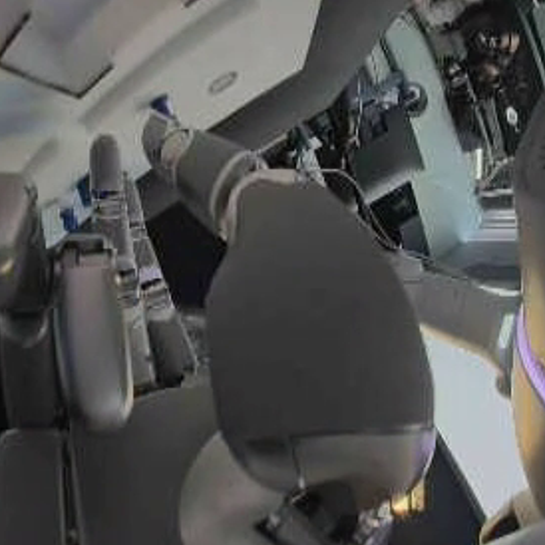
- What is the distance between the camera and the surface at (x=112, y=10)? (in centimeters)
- 5.1 cm
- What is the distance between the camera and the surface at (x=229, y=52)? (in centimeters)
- 14.1 cm
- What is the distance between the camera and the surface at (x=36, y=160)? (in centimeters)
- 10.6 cm
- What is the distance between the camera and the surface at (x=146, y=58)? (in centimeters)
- 9.9 cm
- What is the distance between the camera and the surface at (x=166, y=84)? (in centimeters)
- 12.6 cm
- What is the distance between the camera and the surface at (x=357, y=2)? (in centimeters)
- 17.4 cm
